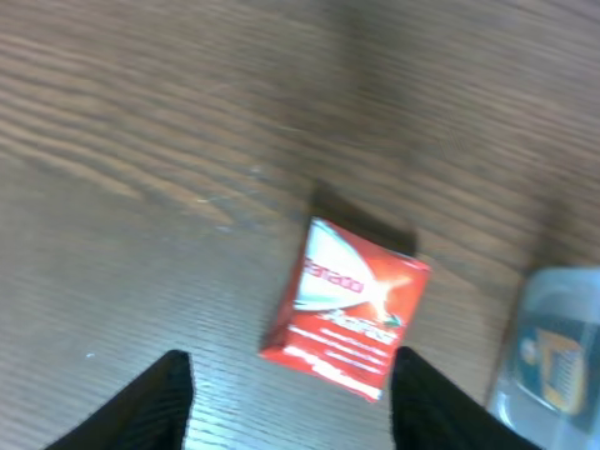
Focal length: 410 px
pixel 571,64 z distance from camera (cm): 28
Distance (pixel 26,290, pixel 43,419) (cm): 8
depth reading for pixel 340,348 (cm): 22
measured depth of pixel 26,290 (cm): 24
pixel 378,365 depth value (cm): 22
